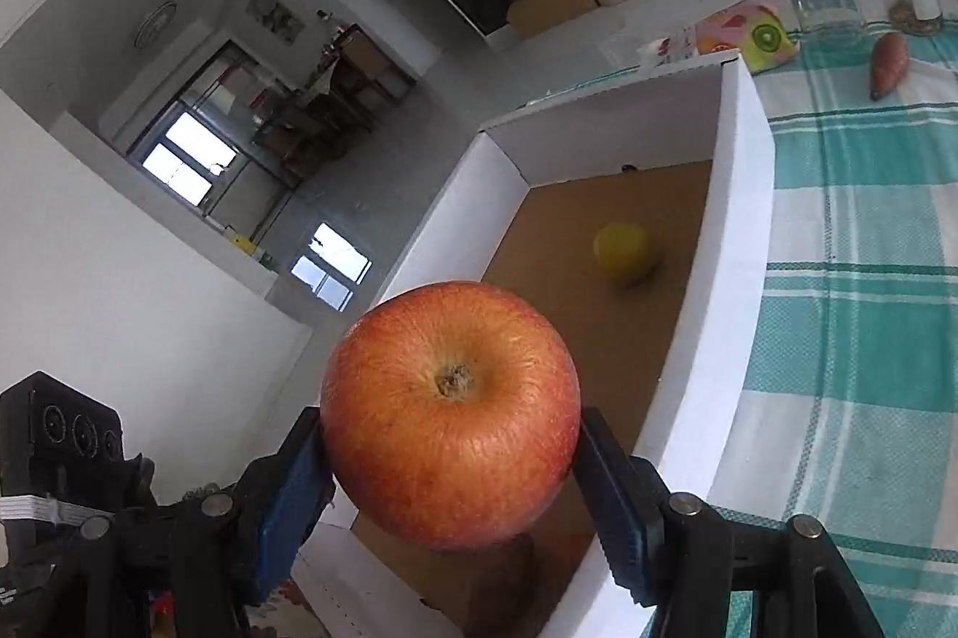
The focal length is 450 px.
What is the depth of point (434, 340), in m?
0.089
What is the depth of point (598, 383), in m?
0.314
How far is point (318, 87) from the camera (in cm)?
374.4
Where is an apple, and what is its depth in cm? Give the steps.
Pixel: (451, 391)
Endpoints: (320, 415), (579, 415)
Span in pixels = 579 − 320 = 259 px
Physical span ≈ 5.4 cm
Depth = focal length × physical span / span in pixels = 450 × 5.4 / 259 = 9.4 cm
